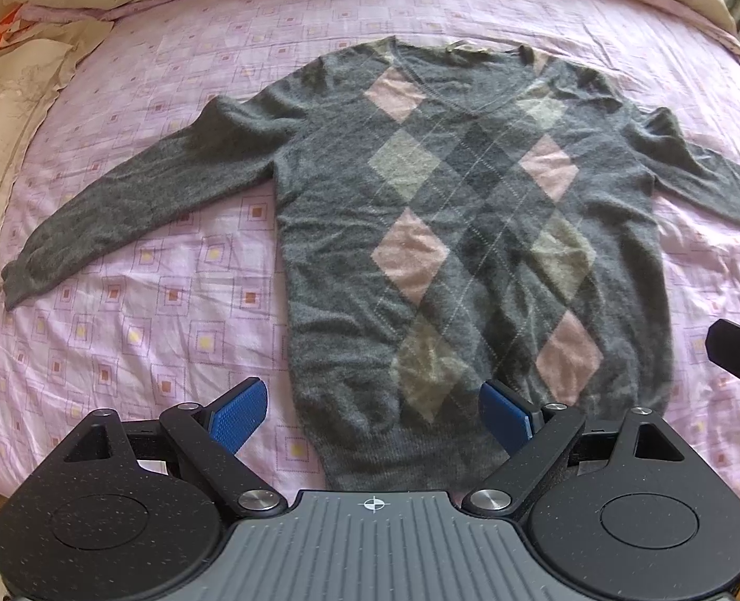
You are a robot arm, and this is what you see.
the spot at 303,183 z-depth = 14.1 inches
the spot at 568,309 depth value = 12.5 inches
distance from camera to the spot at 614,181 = 13.8 inches
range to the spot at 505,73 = 15.7 inches
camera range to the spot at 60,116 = 17.3 inches
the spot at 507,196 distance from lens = 13.6 inches
